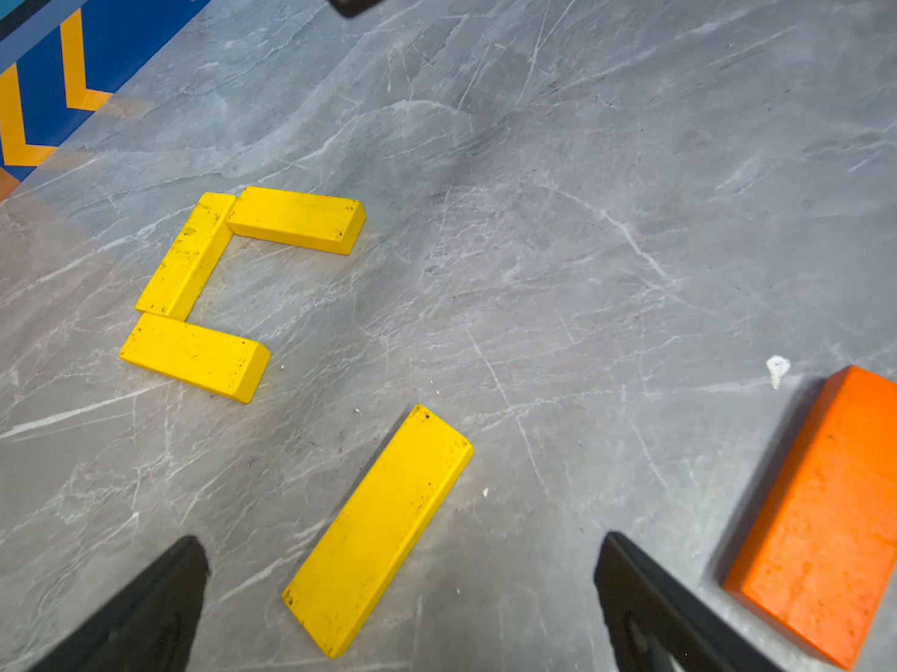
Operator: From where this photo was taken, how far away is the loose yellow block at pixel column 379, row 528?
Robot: Around 16.3cm.
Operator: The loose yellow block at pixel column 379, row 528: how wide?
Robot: Around 3.2cm.
